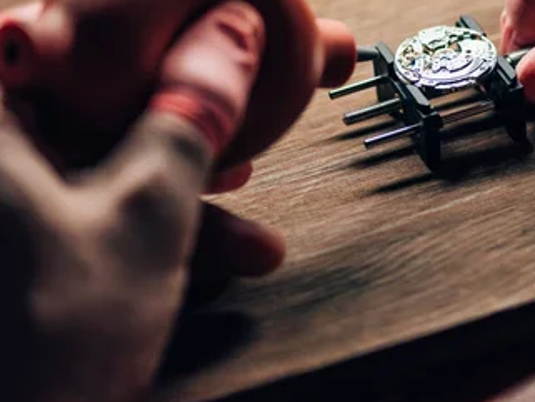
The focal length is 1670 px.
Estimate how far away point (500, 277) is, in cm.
39.6
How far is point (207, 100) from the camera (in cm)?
35.0
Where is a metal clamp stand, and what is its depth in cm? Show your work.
Pixel: (422, 107)
Endpoints: (332, 99), (524, 100)
Apparent size = sqrt((524 - 332)^2 + (100 - 99)^2) = 192 px
Real size ≈ 4.9 cm
Depth = focal length * real size / apparent size = 1670 * 4.9 / 192 = 42.6 cm
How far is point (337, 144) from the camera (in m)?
0.44
